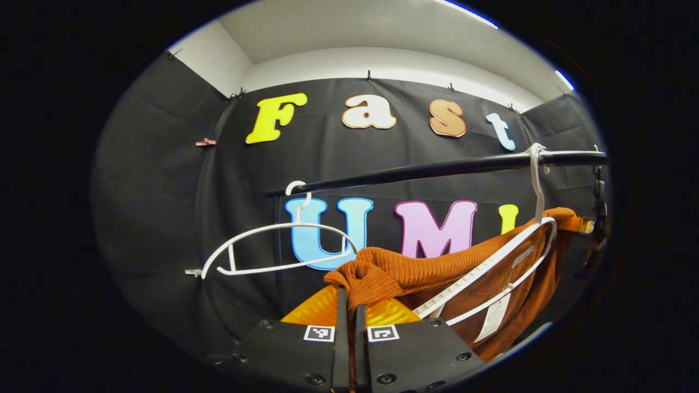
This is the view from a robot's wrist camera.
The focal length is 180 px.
Operator: Give me the range from the camera to the black rail located at 437,168. (Unit: centimeters)
Robot: 15.9
Operator: Tell me how far into the scene the surface at 264,103 sits, measured from the camera. (Unit: centimeters)
Robot: 69.6
Operator: What distance separates the surface at 315,97 from the camera in centimeters?
Robot: 68.2
